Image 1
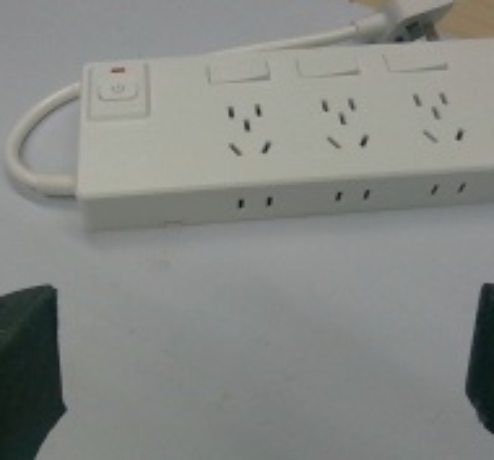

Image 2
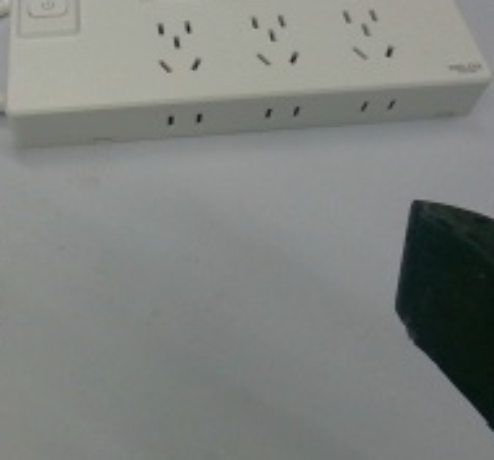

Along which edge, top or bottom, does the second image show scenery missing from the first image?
bottom
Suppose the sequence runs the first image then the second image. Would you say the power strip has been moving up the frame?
yes
